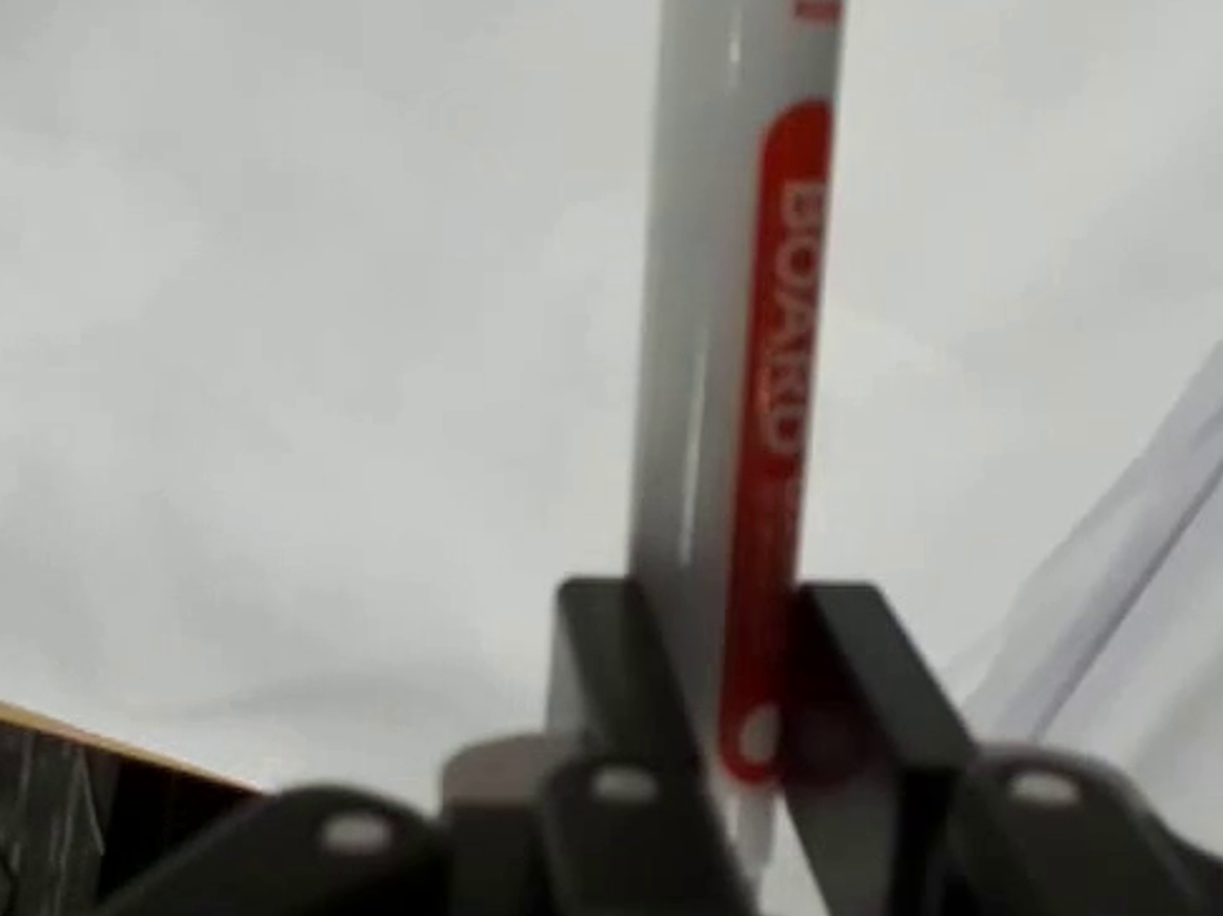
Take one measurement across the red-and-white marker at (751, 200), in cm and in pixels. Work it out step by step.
True span ~ 1.4 cm
Endpoints: (650, 194), (826, 206)
Span in pixels = sqrt((826 - 650)**2 + (206 - 194)**2) = 176 px
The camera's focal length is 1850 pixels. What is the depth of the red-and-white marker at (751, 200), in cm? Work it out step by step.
Depth = focal length * true span / span in pixels = 1850 * 1.4 / 176 = 14.7 cm
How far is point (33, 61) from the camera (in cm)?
26.9
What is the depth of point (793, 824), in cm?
16.1
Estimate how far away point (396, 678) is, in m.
0.359
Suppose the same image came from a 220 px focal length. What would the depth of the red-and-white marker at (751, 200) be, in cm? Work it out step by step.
Depth = focal length * true span / span in pixels = 220 * 1.4 / 176 = 1.8 cm
